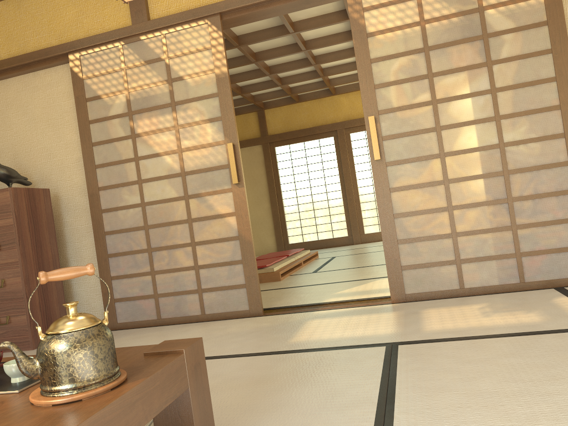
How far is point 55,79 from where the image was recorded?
4137 mm

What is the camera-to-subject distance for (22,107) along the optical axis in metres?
4.22

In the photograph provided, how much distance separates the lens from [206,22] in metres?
3.68

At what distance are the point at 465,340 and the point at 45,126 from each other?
368 centimetres

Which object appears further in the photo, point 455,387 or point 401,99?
point 401,99

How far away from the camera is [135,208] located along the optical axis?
3867mm

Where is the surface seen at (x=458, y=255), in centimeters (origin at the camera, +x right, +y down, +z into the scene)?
(116, 29, 328)

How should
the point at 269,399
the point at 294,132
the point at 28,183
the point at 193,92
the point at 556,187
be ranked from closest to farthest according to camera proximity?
the point at 269,399 → the point at 556,187 → the point at 193,92 → the point at 28,183 → the point at 294,132

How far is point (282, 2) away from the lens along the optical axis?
11.7ft

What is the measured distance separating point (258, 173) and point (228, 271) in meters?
6.32

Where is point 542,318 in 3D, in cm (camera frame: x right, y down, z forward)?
(129, 53, 245)

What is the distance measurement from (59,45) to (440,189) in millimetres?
3225

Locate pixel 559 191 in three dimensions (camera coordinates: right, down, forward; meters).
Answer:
(1.75, -0.14, 3.13)

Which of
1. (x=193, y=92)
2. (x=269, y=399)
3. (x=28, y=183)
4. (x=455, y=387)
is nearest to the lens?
(x=455, y=387)

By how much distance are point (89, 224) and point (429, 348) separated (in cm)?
298

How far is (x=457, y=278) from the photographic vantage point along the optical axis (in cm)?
329

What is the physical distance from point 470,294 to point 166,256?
2.22m

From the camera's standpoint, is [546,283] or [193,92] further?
[193,92]

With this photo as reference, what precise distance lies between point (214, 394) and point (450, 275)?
75.9 inches

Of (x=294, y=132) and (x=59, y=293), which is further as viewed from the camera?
(x=294, y=132)

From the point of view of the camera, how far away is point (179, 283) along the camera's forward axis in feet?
12.4

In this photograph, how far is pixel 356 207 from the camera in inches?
371

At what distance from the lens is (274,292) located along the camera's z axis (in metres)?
4.70
